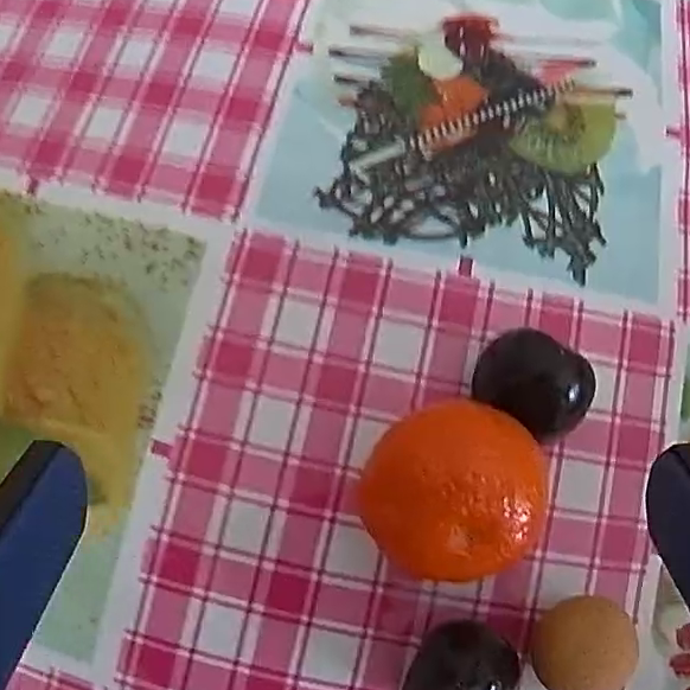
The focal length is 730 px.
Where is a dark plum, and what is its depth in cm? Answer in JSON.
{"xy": [535, 384], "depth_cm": 15.7}
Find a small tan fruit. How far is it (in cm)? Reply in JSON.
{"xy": [582, 647], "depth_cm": 13.6}
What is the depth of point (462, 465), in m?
0.139
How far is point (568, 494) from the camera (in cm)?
17.0
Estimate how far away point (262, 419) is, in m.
0.174
